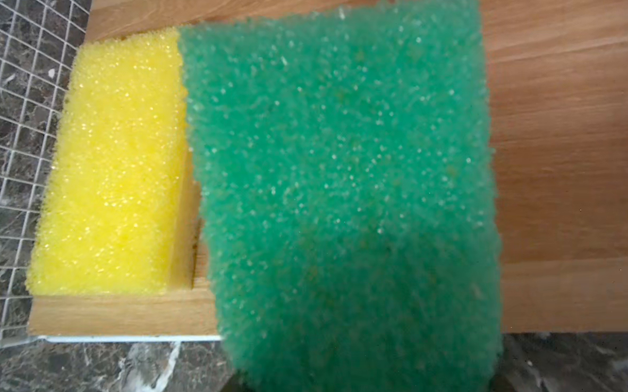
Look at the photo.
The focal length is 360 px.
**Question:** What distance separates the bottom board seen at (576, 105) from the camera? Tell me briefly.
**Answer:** 12.3 centimetres or so.

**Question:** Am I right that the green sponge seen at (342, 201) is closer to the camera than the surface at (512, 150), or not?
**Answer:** Yes

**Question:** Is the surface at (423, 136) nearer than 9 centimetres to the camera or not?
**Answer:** Yes

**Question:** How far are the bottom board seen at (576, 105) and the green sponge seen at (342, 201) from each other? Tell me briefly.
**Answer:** Somewhere around 11.1 centimetres.

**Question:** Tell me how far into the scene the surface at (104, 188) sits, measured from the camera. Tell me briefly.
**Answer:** Looks like 17.4 centimetres.

